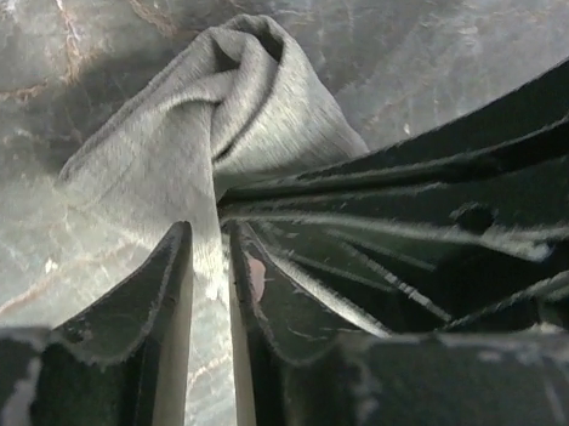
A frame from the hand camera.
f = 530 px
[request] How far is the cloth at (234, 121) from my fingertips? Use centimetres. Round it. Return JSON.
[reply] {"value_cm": 3}
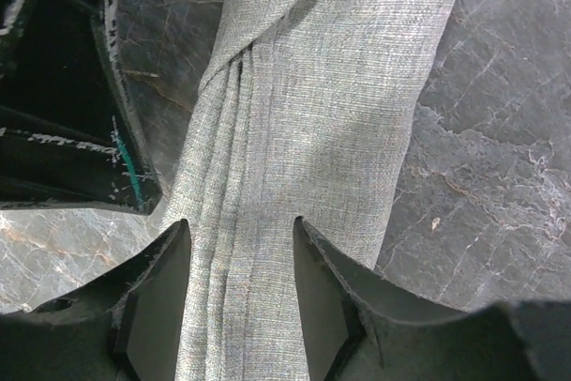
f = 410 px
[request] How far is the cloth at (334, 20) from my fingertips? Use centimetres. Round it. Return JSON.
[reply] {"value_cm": 9}
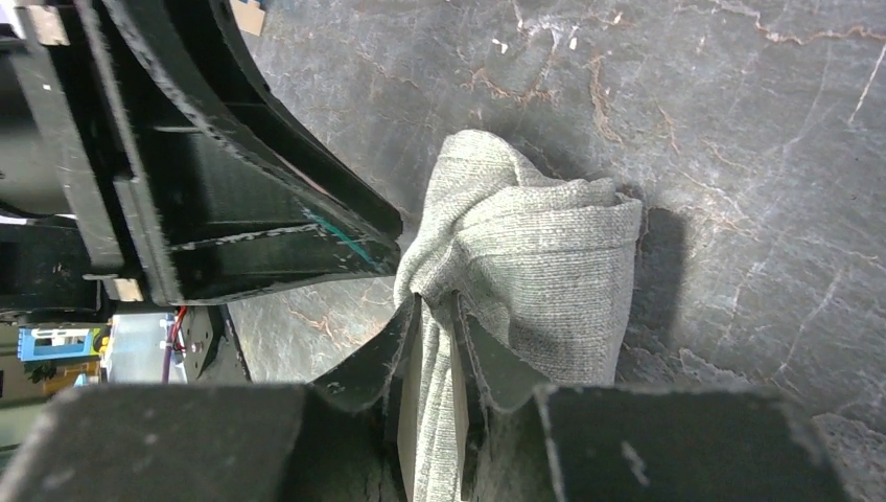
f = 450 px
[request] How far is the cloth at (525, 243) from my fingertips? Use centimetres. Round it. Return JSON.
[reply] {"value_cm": 4}
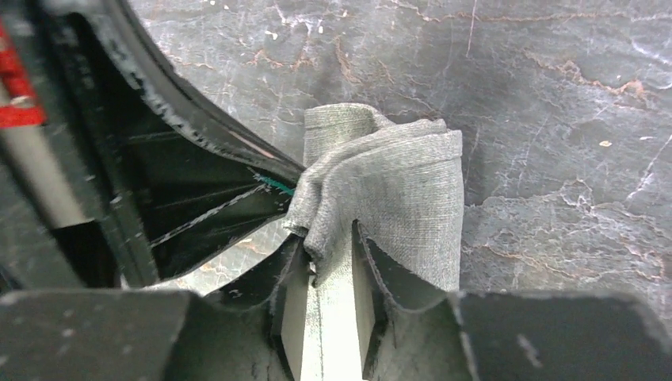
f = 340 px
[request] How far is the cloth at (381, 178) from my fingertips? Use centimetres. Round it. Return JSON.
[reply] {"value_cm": 3}
